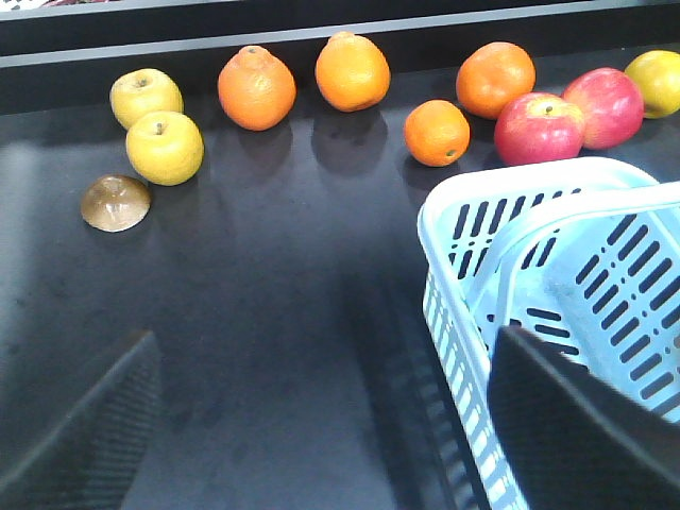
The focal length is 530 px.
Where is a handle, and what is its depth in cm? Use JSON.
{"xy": [517, 236], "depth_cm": 29.0}
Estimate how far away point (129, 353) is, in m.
0.104
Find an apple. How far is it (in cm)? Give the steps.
Location: (608, 98)
Opposite edges: (591, 70), (622, 141)
Size in the image = sqrt((622 - 591)^2 + (141 - 70)^2) = 77 px
Real size: about 8.9 cm
Depth = focal length * real size / size in the image = 530 * 8.9 / 77 = 61.3 cm
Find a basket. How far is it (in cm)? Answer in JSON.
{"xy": [558, 249], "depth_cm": 51.2}
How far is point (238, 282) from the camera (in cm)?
53.1
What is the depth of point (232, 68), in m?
0.622
